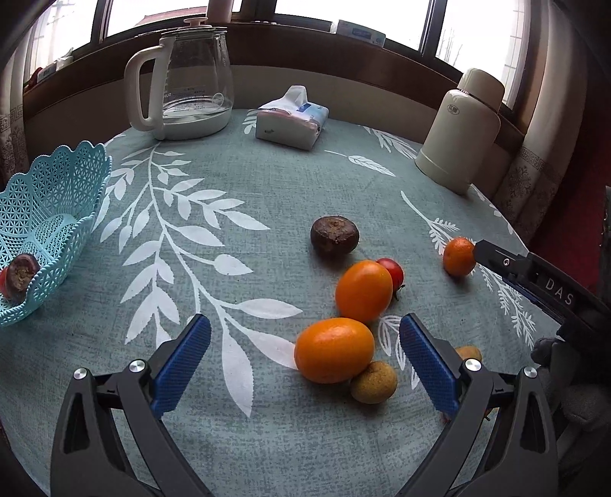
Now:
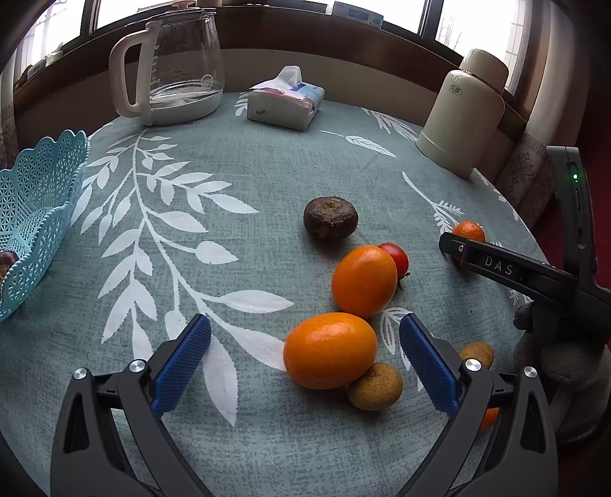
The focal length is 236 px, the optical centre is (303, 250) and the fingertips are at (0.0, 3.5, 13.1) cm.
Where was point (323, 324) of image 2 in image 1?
[329, 327]
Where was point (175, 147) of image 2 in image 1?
[189, 164]
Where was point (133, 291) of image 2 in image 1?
[155, 297]
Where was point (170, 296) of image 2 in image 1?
[191, 302]
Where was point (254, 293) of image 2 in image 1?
[267, 301]
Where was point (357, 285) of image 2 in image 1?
[357, 295]
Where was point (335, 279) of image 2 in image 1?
[338, 290]
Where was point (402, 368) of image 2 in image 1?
[397, 368]
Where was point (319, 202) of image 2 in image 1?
[324, 221]
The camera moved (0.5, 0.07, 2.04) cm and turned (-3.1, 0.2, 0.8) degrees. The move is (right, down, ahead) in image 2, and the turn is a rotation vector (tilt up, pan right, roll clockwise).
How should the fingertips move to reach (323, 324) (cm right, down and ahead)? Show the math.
Same point in image 1: (329, 327)
Lens distortion: small
Corrected for the turn = (329, 327) rotated by (3.1, -0.2, -0.8) degrees = (329, 313)
Shift in y = 313 - 324 = -11 px
Pixels from centre = 313 - 250 = 63 px
Depth = (focal length · move down - pixels from centre · move ahead) / shift = (236 · 0.07 - 63 · 2.04) / (-11) = (16.52 - 128.52) / (-11) = -112 / (-11) = 10.2 cm
Right of the camera = (x - centre x) · depth / focal length = (323 - 303) · 10.2 / 236 = 0.9 cm
Down from the camera = (y - centre y) · depth / focal length = (324 - 250) · 10.2 / 236 = 3.2 cm
From the fingertips = (right, down, depth) - fingertips = (0.9, 3.2, 10.2) - (0.0, 3.5, 13.1) = (0.9, -0.3, -2.9) cm
Would closing now pinch that exact spot? maybe
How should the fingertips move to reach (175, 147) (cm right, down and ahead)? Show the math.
Same point in image 1: (189, 164)
Lens distortion: too large to triangulate
Depth ≈ 22.0 cm
Right of the camera ≈ -14.5 cm
Down from the camera ≈ -11.7 cm
From the fingertips = (right, down, depth) - fingertips = (-14.5, -11.7, 22.0) - (0.0, 3.5, 13.1) = (-14.5, -15.2, 8.9) cm
Would closing now pinch that exact spot? no
